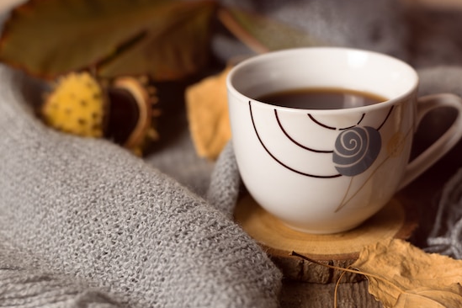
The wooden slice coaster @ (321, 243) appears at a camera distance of 40.4 centimeters.
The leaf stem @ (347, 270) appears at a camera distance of 38.5 centimeters.
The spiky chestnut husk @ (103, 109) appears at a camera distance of 47.1 centimeters.
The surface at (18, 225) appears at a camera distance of 41.1 centimeters.
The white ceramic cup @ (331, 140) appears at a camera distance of 37.2 centimeters.
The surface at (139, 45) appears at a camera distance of 51.3 centimeters.
